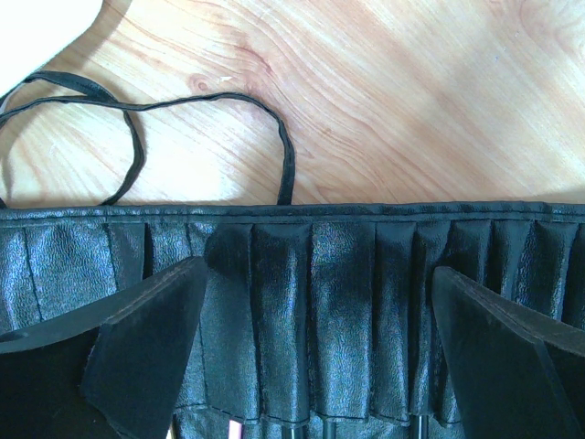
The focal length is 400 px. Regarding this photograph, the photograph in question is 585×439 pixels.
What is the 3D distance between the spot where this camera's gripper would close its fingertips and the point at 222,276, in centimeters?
3.6

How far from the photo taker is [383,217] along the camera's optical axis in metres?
0.14

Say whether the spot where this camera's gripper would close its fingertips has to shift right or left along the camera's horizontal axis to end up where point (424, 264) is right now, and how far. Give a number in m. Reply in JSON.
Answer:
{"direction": "right", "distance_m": 0.037}

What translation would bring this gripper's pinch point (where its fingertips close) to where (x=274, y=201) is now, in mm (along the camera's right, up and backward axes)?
(-16, 27, -2)

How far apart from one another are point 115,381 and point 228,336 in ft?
0.22

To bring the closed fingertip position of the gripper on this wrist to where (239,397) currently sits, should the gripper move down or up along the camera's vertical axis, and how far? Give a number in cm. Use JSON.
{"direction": "down", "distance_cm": 4.9}

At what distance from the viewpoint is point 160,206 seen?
155 mm

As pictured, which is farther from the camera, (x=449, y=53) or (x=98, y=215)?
(x=98, y=215)

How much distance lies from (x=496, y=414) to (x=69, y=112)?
0.17 metres

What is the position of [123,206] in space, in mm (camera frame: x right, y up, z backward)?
(-65, 5, -156)

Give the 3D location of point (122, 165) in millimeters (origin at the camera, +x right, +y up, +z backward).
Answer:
(-65, 21, -156)

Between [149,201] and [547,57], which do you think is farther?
[149,201]

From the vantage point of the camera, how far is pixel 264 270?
0.14 metres

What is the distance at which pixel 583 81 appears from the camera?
127 millimetres

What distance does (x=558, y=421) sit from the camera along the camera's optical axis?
67mm

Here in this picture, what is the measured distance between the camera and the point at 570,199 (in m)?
0.14

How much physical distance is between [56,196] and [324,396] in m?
0.13

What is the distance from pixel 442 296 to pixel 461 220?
1.10 inches

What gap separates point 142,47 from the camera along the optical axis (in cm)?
14.4

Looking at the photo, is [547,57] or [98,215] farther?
[98,215]

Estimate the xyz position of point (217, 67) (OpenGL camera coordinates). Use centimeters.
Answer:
(-2.7, 5.4, -14.2)

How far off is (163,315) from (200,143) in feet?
0.22

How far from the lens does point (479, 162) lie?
0.14 metres

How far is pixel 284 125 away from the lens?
144 mm

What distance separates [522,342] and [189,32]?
139 mm
